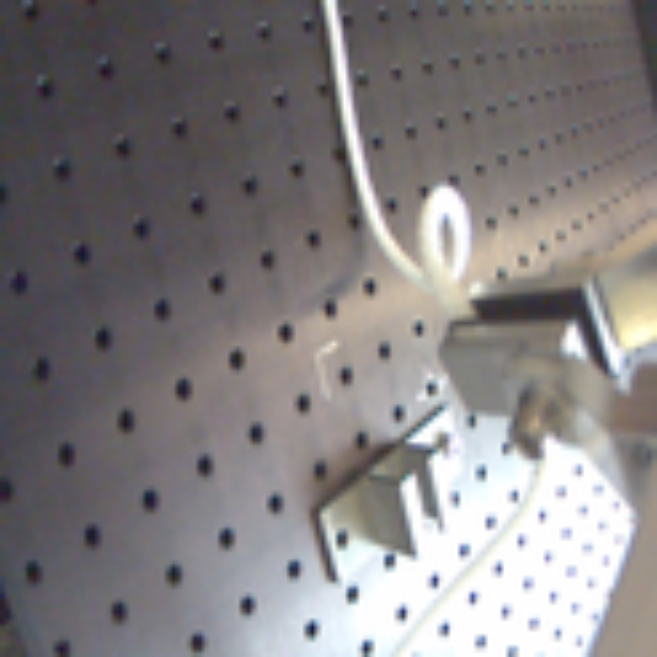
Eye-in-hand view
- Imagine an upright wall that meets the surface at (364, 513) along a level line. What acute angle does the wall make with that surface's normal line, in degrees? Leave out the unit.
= 1
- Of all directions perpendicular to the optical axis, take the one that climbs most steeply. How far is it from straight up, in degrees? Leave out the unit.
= 55
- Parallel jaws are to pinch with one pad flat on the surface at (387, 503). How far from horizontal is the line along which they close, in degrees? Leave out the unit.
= 1
